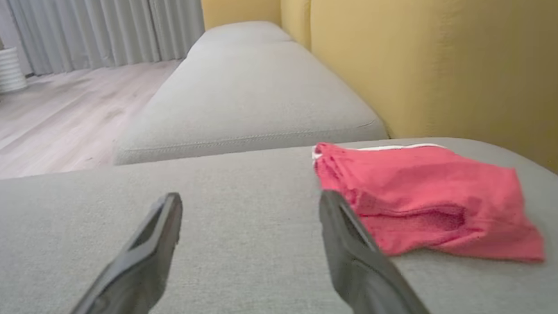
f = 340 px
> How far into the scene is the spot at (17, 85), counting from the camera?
2891 millimetres.
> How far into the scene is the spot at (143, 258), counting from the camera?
76 millimetres.
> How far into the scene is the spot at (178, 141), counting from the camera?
640 millimetres.
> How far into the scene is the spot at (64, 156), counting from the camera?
1482 millimetres.
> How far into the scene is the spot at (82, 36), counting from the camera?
3525 millimetres.
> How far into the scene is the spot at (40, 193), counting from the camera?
398 millimetres.
